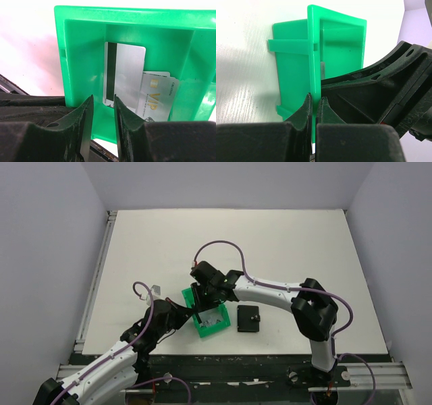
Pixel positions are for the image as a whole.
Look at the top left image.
Prompt: distance camera the credit cards at pixel <125, 72>
In meters, please.
Response: 0.179 m.

Prompt: Looking at this photo, what's the depth of point <42, 5>? In meters, please.
Response: 0.185 m.

Prompt: does the camera sit more than 0.1 m from point <125, 157>
Response: Nope.

Prompt: How far back from the lens is point <157, 112>? In meters, please.
Response: 0.187 m.

Prompt: Compute the depth of point <155, 116> in camera coordinates. In meters, please.
Response: 0.191 m.

Prompt: Estimate depth: point <167, 31>. In meters, please.
Response: 0.142 m.

